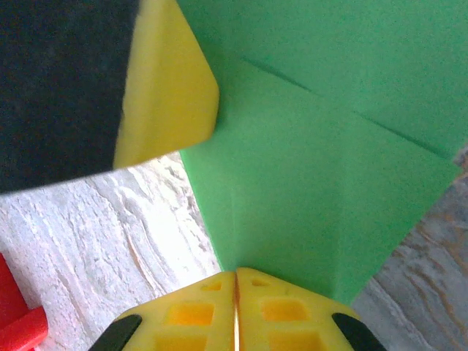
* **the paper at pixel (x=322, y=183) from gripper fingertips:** 1.7 in
